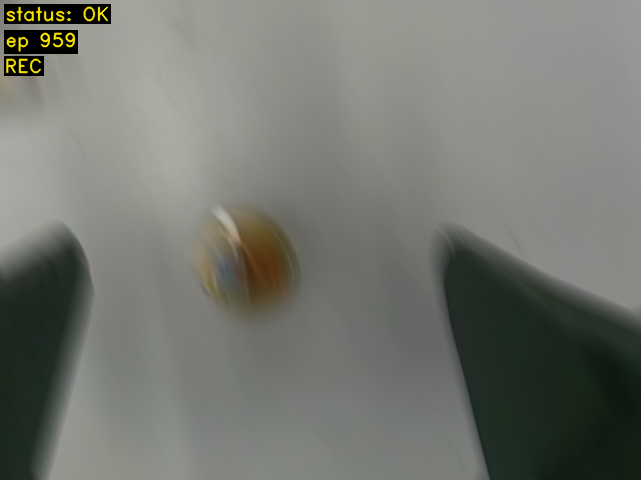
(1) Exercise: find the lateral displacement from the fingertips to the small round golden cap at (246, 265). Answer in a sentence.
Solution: The side-to-side move that centers the gripper on the small round golden cap at (246, 265) is 0.3 inches left.
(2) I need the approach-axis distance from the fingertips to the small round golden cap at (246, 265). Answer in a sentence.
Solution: The approach-axis offset between the TCP and the small round golden cap at (246, 265) is 1.7 inches.
